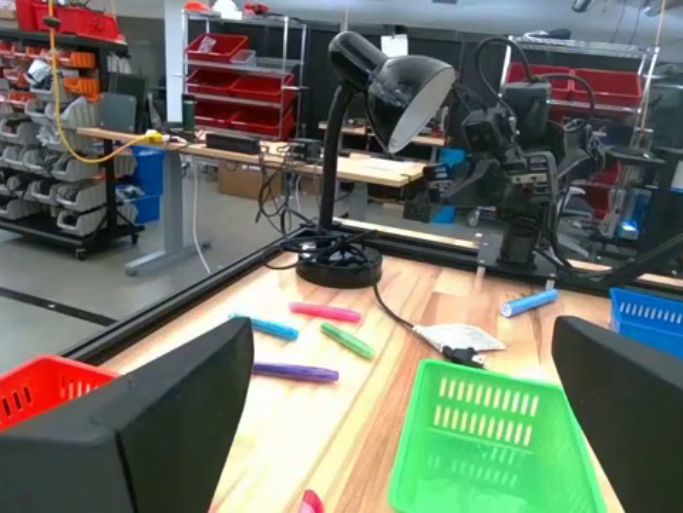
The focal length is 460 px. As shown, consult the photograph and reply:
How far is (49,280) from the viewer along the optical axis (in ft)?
8.465

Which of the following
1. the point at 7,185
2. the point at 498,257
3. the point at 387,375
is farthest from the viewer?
the point at 7,185

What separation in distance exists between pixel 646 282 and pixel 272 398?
2.092ft

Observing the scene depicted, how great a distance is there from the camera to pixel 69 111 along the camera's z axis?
2.576m

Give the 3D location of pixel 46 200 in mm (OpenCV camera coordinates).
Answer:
(-1746, -333, 2815)

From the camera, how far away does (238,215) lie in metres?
4.099

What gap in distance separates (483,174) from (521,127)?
0.104 metres

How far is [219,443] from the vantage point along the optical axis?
3.49 inches

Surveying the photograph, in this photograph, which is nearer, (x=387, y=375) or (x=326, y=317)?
(x=387, y=375)

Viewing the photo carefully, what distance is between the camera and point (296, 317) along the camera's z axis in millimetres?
545

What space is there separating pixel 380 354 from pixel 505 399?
6.01 inches

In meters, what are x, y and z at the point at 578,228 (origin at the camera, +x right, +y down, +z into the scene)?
(2.088, -0.244, 3.930)

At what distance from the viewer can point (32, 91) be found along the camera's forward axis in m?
2.618

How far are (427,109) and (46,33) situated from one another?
2.746 meters

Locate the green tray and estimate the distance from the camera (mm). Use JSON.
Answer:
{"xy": [484, 429], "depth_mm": 359}

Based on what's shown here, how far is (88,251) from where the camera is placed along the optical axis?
2.934 meters

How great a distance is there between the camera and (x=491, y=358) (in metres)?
0.486

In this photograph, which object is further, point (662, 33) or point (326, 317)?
point (662, 33)
